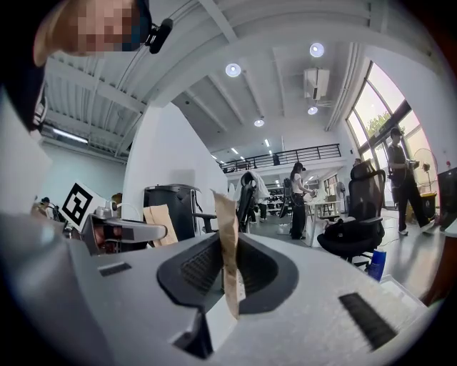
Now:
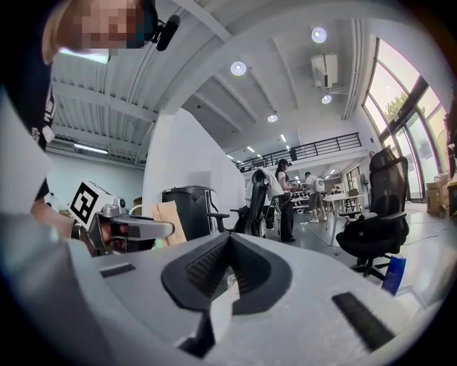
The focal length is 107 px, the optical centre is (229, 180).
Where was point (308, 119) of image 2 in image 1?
[293, 127]
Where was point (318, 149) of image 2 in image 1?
[299, 156]
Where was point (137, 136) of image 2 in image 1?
[120, 127]
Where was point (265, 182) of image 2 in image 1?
[253, 185]
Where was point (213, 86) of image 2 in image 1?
[204, 84]
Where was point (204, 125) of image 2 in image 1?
[190, 122]
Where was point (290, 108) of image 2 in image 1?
[277, 115]
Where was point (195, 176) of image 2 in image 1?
[178, 174]
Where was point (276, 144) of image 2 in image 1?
[259, 148]
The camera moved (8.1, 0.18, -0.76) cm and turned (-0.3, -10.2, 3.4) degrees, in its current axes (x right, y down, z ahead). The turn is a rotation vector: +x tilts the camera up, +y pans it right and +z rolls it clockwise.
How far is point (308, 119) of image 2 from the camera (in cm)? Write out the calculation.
Match in image 1: (293, 127)
Lens distortion: too large to triangulate
Estimated depth: about 435.0 cm
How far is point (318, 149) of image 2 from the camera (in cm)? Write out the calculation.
Match in image 1: (299, 156)
Lens distortion: too large to triangulate
Estimated depth: about 406.9 cm
